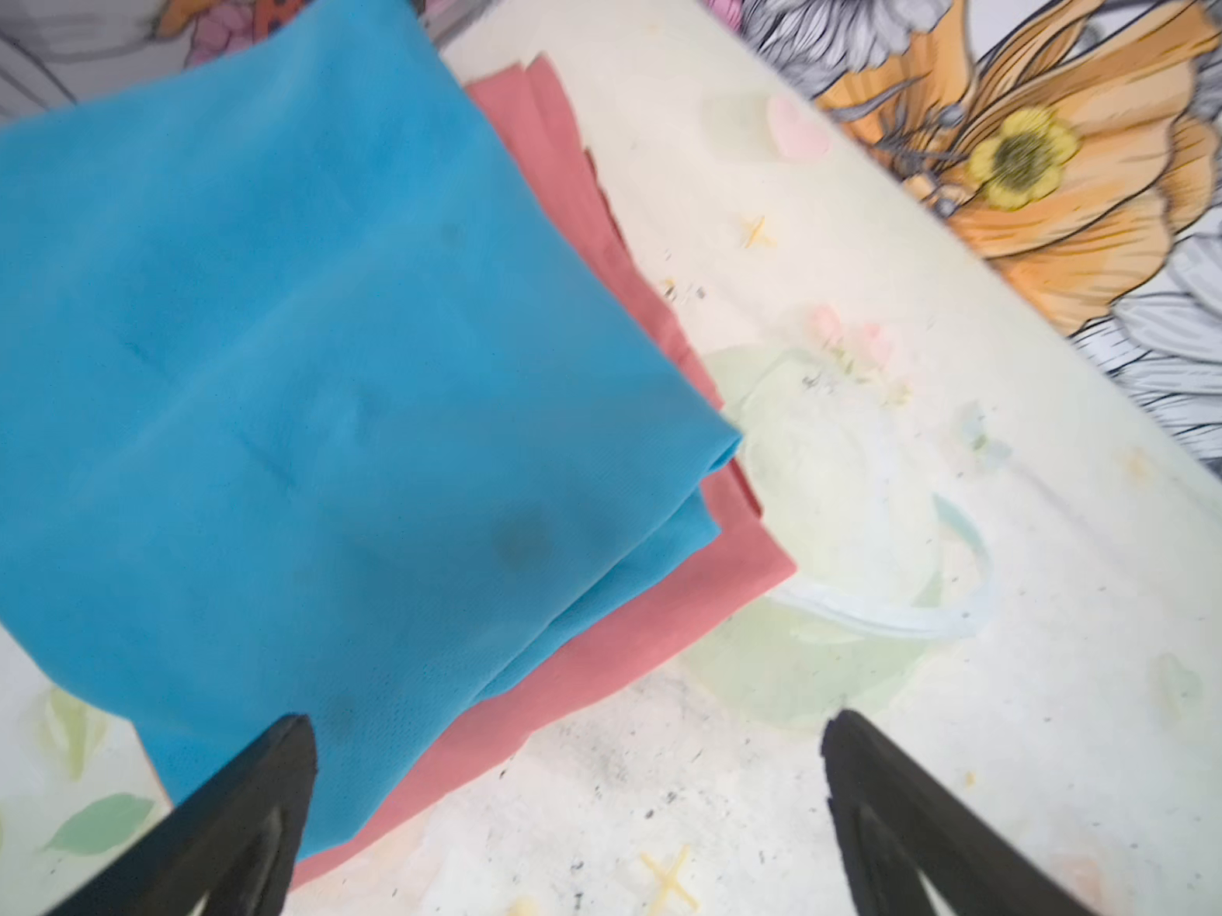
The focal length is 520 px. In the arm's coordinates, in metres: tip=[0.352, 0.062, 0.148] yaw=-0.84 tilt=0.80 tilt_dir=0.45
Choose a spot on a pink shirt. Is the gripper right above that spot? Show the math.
Pink shirt: at (595, 637)
Where the gripper would land: (502, 697)
Error right in the picture: about 0.033 m
Error up in the picture: about 0.016 m
Picture right, in the arm's axes = (cos(yaw), sin(yaw)) = (cos(-0.84), sin(-0.84)) = (0.667, -0.745)
Picture up, in the arm's axes = (-sin(yaw), cos(yaw)) = (0.745, 0.667)
Move = error right * picture right + error up * picture up = 0.033 * (0.667, -0.745) + 0.016 * (0.745, 0.667) = (0.034, -0.014) m
Goal = tip + move = (0.352, 0.062) + (0.034, -0.014) = (0.386, 0.048) m
Length of the move = sqrt(0.034^2 + (-0.014)^2) = 0.037 m
Lined up (within 0.02 m)? 0.037 >= 0.02, so no
